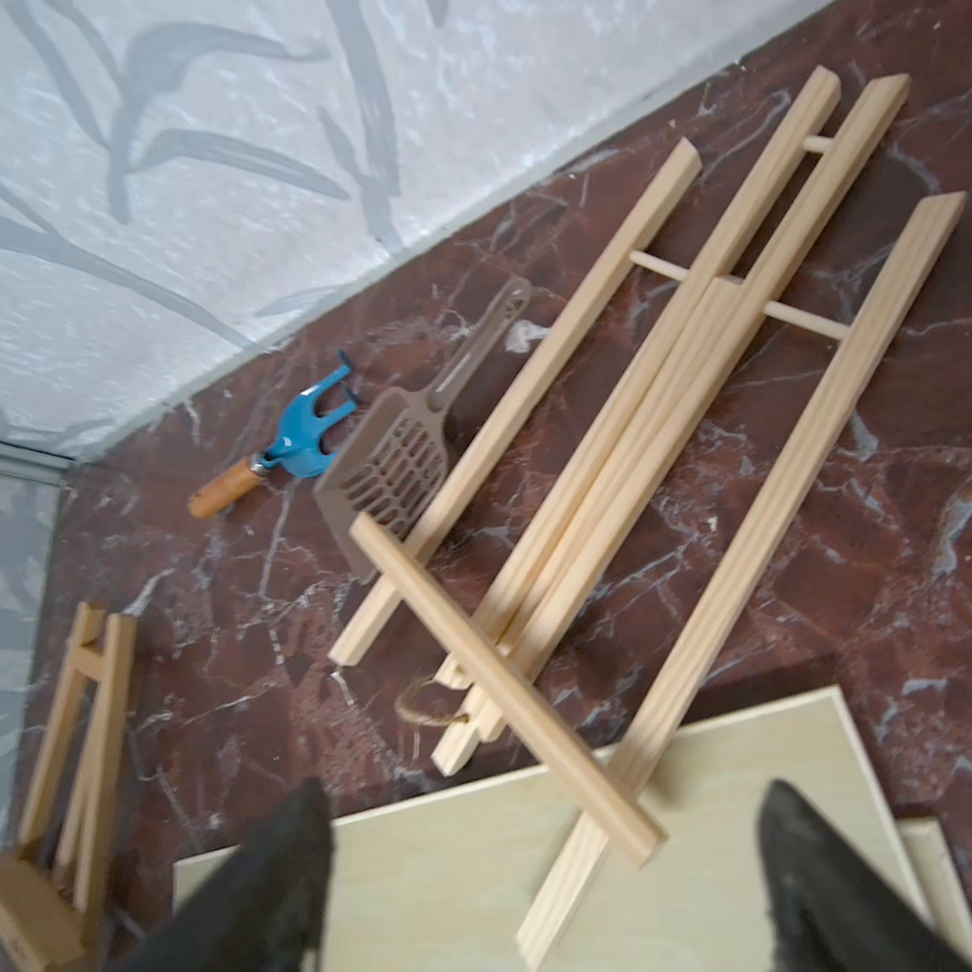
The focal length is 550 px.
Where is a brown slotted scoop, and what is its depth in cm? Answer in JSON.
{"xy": [387, 471], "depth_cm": 37.7}
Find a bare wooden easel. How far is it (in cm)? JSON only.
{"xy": [47, 929], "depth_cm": 41.7}
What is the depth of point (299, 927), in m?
0.081
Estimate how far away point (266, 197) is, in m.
0.402
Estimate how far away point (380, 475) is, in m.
0.377
